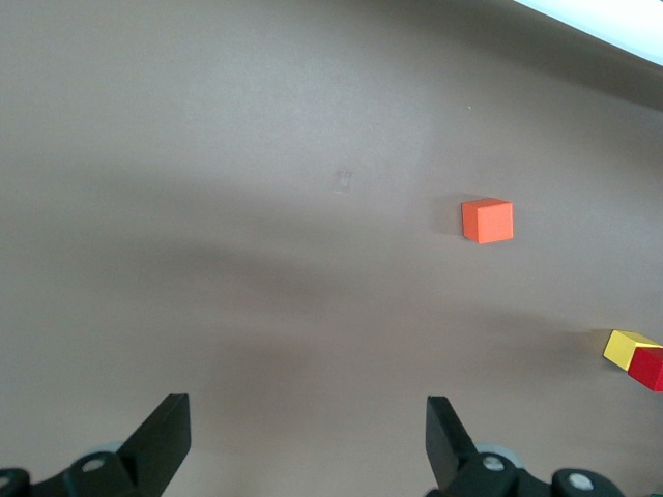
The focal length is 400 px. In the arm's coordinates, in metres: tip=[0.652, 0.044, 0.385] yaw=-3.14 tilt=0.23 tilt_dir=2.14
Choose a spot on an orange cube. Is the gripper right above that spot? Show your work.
Orange cube: at (487, 216)
Going straight down, the gripper lands at: (289, 219)
Error right in the image: about 0.259 m
Error up in the image: about 0.001 m
Image right, in the arm's axes = (cos(yaw), sin(yaw)) = (cos(-3.14), sin(-3.14)) = (-1.000, -0.002)
Image up, in the arm's axes = (-sin(yaw), cos(yaw)) = (0.002, -1.000)
Move = error right * image right + error up * image up = 0.259 * (-1.000, -0.002) + 0.001 * (0.002, -1.000) = (-0.259, -0.002) m
Target = tip + move = (0.652, 0.044) + (-0.259, -0.002) = (0.393, 0.042) m
Distance to move = sqrt((-0.259)^2 + (-0.002)^2) = 0.259 m
Lined up (within 0.02 m)? 0.259 >= 0.02, so no
